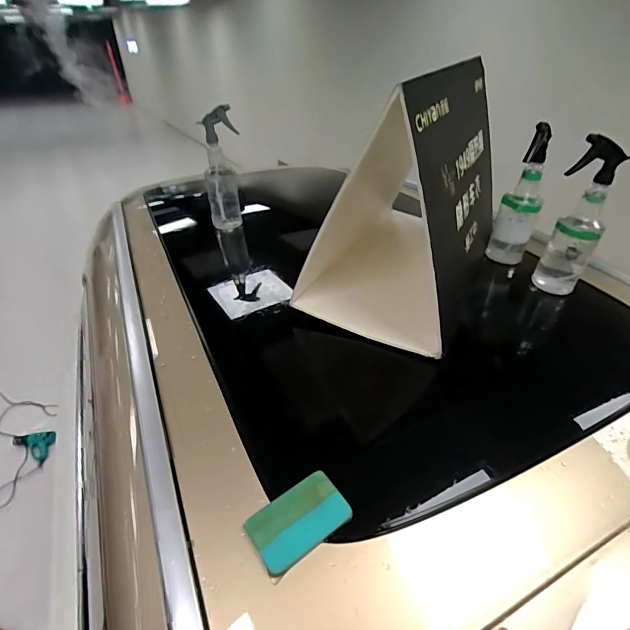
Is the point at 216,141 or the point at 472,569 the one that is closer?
the point at 472,569

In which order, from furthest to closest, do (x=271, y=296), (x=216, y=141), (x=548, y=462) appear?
(x=271, y=296)
(x=216, y=141)
(x=548, y=462)

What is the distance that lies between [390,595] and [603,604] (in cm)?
23.6

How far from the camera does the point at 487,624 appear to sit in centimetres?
43.3

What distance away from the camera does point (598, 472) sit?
56.9 cm

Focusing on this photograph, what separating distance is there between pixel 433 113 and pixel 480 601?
2.177ft

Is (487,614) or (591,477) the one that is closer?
(487,614)

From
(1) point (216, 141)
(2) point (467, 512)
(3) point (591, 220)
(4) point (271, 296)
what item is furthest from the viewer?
(4) point (271, 296)

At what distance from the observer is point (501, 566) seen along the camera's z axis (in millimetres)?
475

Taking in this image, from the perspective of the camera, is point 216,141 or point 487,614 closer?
point 487,614

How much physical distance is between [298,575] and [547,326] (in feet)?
2.662

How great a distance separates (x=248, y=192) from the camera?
1.708 metres

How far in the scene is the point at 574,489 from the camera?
1.803 ft

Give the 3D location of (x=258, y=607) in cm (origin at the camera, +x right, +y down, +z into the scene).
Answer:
(-6.1, 31.9, 44.5)

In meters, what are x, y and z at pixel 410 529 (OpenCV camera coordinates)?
(0.117, 0.262, 0.500)

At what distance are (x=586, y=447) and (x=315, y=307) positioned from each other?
0.500 meters

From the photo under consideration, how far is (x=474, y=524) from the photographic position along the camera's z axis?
1.664 feet

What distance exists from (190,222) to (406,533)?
1734 mm

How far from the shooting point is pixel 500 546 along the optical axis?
19.31 inches

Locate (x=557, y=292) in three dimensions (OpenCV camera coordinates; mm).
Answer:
(556, -52, 935)

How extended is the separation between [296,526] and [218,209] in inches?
38.62

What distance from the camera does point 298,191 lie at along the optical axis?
1860 mm

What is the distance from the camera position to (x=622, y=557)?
495 millimetres
